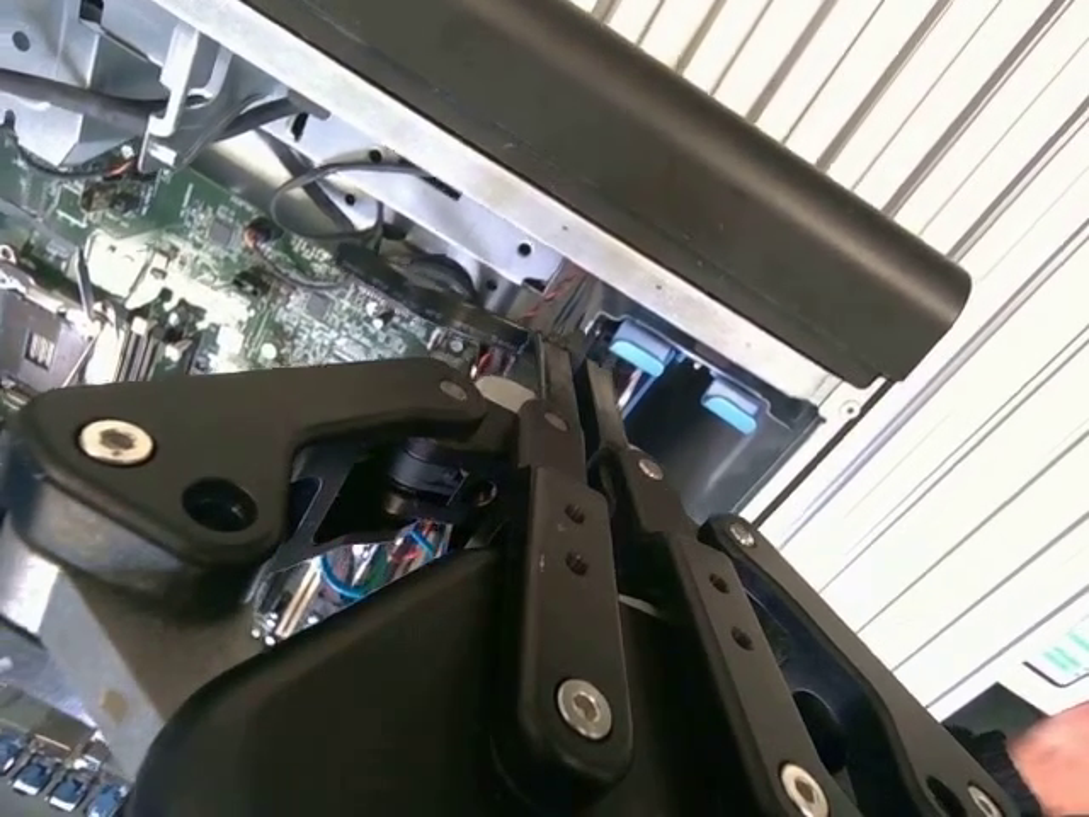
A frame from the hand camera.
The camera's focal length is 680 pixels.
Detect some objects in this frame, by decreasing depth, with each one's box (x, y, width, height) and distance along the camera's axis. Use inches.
1. green circuit board: [0, 145, 478, 226]; 13.5 in
2. black cable: [257, 131, 97, 100]; 12.9 in
3. black cable: [0, 126, 111, 54]; 12.9 in
4. black cable: [243, 226, 108, 65]; 12.7 in
5. black cable: [0, 68, 167, 63]; 9.7 in
6. black cable: [269, 160, 160, 82]; 9.3 in
7. black cable: [216, 97, 83, 44]; 8.5 in
8. blue plastic latch: [701, 380, 61, 56]; 7.5 in
9. blue plastic latch: [609, 320, 65, 58]; 7.4 in

